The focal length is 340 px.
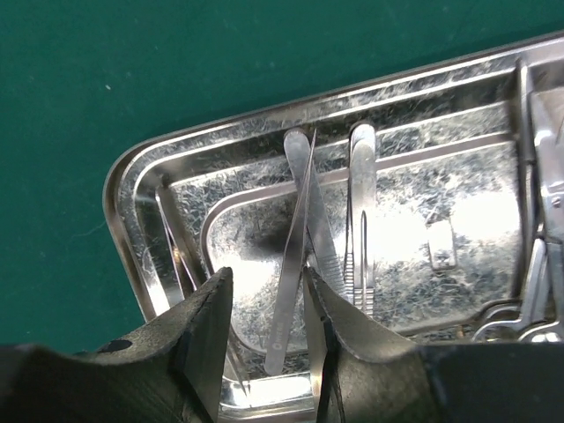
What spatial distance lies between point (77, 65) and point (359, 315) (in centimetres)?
16.2

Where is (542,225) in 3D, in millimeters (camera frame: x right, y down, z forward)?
(117, 5, 156)

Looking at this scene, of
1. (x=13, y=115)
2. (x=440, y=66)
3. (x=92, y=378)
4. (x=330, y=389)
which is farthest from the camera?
(x=13, y=115)

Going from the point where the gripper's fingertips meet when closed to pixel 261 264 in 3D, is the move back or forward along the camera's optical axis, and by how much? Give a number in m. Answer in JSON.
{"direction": "forward", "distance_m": 0.026}

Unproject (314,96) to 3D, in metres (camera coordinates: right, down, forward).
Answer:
(0.012, -0.052, 0.151)

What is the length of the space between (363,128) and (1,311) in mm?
220

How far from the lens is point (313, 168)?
16.0 centimetres

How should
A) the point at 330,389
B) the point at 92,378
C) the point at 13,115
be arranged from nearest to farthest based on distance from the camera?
the point at 92,378, the point at 330,389, the point at 13,115

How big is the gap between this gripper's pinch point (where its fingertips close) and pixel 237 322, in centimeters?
5.3

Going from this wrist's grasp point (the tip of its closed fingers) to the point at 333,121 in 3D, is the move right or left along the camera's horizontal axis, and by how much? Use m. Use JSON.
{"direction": "right", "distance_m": 0.028}

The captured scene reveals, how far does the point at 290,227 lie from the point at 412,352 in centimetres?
13.3

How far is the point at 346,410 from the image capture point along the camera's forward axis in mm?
59

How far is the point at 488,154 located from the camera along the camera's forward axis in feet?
0.500

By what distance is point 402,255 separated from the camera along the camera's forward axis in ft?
0.549

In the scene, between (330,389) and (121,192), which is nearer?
(330,389)

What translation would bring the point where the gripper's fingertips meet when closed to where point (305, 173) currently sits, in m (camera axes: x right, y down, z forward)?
(0.016, -0.044, 0.012)

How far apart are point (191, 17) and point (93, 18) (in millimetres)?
44

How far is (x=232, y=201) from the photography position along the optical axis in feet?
0.546

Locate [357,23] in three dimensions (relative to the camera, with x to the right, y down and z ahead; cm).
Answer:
(2.9, -8.0, 14.3)

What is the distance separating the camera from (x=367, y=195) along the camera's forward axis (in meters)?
0.158

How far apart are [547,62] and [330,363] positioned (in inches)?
5.97

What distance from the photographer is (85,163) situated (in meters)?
0.166

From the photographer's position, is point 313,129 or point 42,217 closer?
point 313,129

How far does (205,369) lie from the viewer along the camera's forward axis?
3.62 inches

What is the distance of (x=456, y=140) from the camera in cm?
15.2

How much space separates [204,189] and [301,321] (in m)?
0.085
